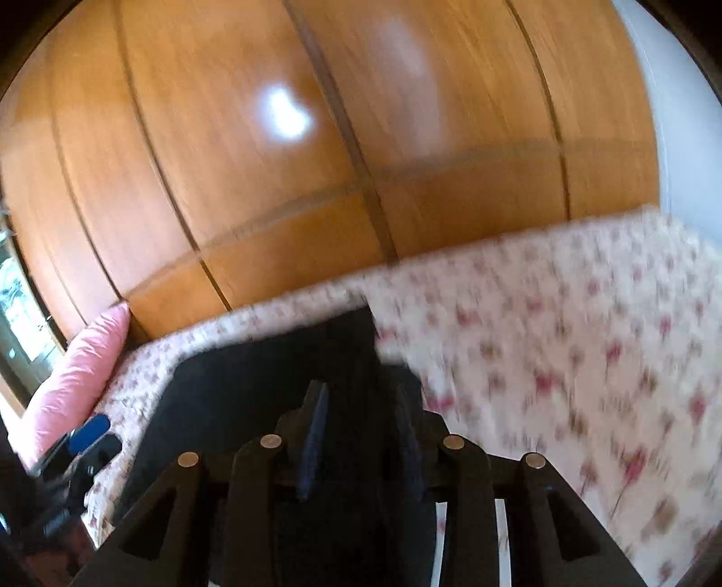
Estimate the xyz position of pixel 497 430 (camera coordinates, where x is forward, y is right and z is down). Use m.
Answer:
(0.176, 0.103, 0.087)

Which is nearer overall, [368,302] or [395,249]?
[368,302]

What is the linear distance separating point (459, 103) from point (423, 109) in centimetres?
6.3

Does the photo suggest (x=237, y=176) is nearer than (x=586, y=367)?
No

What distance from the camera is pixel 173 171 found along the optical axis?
40.9cm

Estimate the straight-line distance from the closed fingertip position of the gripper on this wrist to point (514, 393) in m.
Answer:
0.147

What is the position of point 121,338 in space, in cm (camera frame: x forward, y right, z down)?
(58.4, -69.2, 7.1)

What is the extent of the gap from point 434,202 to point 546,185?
228 millimetres

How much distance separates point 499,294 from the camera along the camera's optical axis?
0.309 metres

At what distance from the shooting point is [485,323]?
0.912 feet

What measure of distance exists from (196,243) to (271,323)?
0.267m

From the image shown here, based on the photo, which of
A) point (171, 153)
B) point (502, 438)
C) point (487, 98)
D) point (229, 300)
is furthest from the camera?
point (229, 300)

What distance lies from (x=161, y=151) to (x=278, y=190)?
0.947 feet

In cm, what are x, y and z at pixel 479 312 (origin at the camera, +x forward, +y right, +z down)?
(29.5, 13.7, -0.2)

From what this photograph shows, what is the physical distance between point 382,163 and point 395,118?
83 millimetres

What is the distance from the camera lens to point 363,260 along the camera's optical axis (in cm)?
49.9

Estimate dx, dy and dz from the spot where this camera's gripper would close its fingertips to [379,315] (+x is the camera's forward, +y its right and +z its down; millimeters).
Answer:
(223, 25, -35)

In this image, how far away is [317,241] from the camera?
0.484m

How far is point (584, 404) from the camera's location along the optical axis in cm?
15.6

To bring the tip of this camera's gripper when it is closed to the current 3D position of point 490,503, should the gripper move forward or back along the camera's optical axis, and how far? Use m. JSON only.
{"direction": "back", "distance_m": 0.078}

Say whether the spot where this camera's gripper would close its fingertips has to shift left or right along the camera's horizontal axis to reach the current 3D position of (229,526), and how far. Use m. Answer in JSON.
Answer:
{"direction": "left", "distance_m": 0.030}

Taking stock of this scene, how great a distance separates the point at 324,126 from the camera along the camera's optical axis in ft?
1.225

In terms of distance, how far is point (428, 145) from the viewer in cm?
37.9

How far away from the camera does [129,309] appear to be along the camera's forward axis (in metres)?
0.609

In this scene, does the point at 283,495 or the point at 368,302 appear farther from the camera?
the point at 368,302

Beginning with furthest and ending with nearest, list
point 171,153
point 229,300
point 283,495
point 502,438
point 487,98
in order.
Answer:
1. point 229,300
2. point 171,153
3. point 487,98
4. point 502,438
5. point 283,495

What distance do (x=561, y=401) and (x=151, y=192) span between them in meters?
0.738
